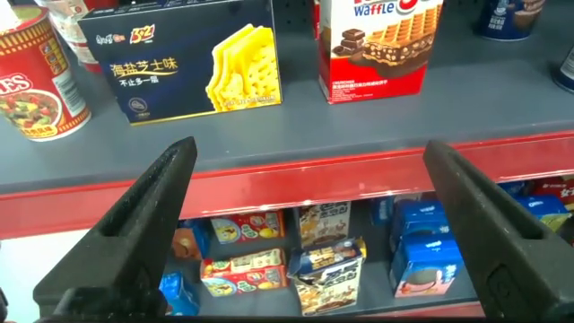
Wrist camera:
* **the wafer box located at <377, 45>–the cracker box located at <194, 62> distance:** 16.9 cm
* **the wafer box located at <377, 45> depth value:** 26.8 cm
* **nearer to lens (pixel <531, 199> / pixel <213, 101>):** pixel <213, 101>
